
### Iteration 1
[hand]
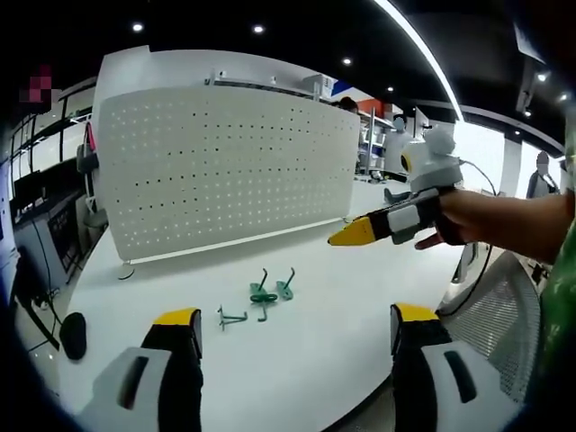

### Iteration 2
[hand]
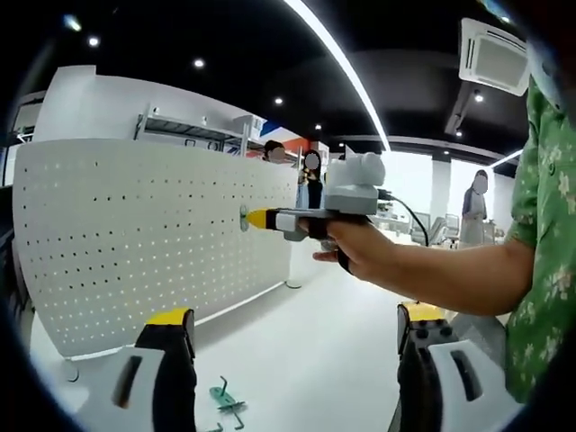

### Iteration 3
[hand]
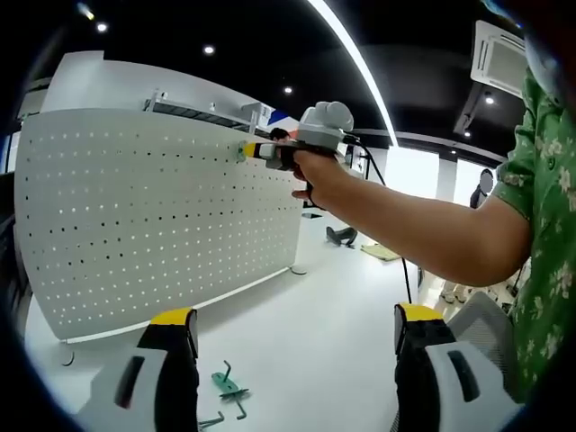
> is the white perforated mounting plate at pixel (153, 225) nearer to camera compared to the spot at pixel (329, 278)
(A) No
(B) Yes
B
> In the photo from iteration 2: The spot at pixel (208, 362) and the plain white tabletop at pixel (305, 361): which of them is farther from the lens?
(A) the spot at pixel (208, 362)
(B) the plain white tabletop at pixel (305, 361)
B
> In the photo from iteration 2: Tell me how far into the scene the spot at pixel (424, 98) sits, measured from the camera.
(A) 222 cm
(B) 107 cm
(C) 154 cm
A
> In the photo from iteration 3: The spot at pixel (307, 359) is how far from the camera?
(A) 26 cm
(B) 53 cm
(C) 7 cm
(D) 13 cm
A
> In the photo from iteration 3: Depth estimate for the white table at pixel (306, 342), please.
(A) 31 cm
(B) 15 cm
A
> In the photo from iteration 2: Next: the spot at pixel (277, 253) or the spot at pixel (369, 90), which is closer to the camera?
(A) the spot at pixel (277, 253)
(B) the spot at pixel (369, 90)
A
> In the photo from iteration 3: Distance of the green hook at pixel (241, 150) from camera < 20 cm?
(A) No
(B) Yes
A
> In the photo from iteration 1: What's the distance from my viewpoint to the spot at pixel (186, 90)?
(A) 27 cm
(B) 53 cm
A
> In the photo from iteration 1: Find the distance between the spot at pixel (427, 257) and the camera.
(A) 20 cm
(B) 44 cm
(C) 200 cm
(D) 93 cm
B
